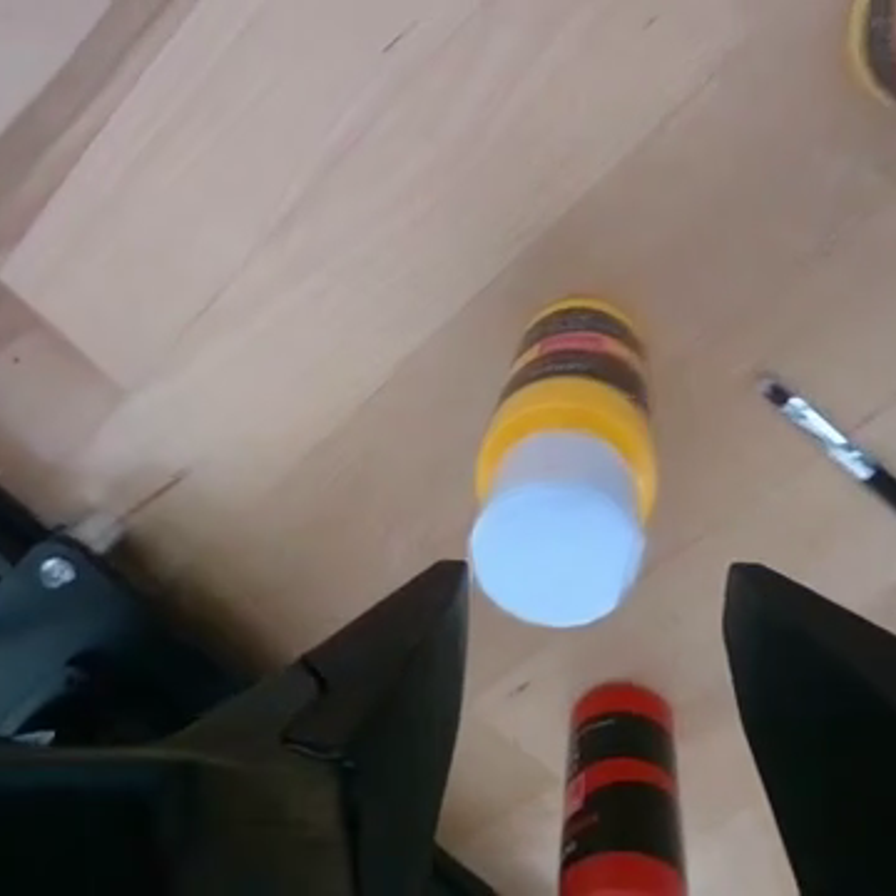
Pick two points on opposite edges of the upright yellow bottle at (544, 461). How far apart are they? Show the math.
Actual size ≈ 3.2 cm
Edges: (477, 457), (655, 469)
Apparent size = √((655 - 477)² + (469 - 457)²) = 178 px
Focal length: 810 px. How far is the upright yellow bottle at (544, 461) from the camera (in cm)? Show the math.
Distance from the camera = focal length × actual size / apparent size = 810 × 3.2 / 178 = 14.6 cm
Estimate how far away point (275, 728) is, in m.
0.062
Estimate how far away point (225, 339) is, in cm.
22.2
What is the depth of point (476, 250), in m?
0.205
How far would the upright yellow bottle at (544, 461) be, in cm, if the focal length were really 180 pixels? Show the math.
Distance from the camera = focal length × actual size / apparent size = 180 × 3.2 / 178 = 3.2 cm
